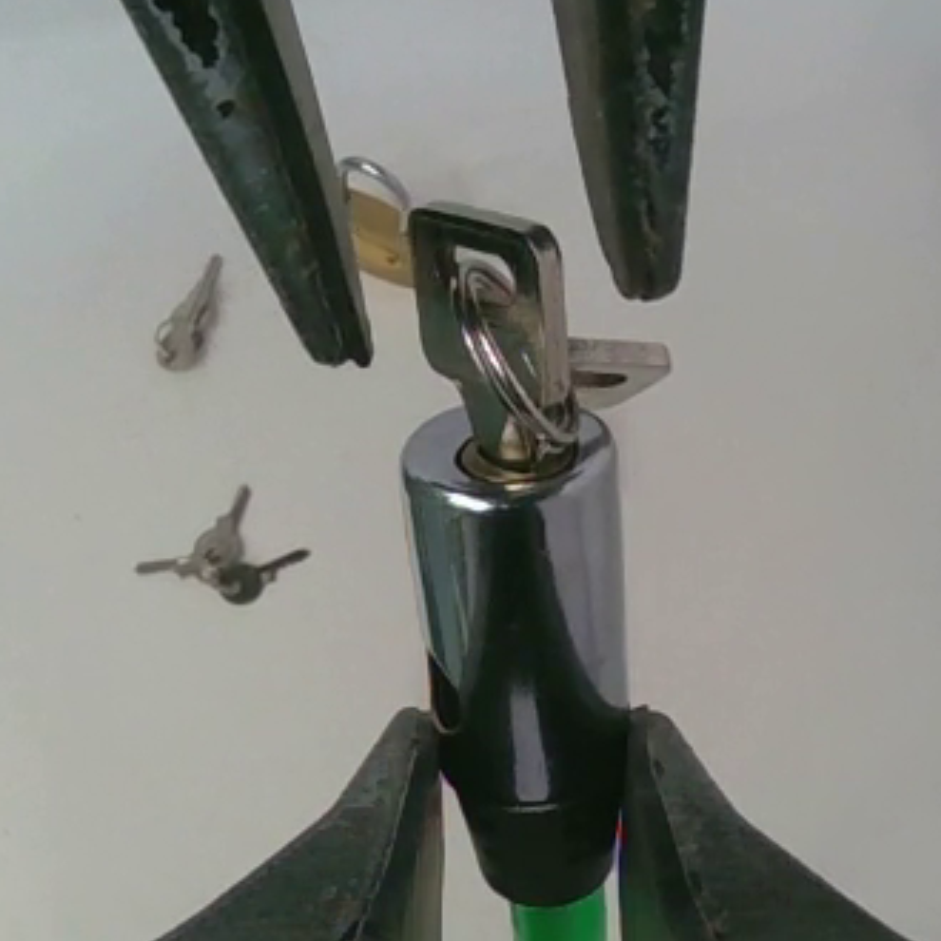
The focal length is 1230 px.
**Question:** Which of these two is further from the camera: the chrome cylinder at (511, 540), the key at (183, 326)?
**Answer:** the key

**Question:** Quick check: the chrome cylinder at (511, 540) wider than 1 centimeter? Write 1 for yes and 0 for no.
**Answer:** 1

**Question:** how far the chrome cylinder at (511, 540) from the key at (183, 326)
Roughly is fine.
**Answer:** 0.37 meters

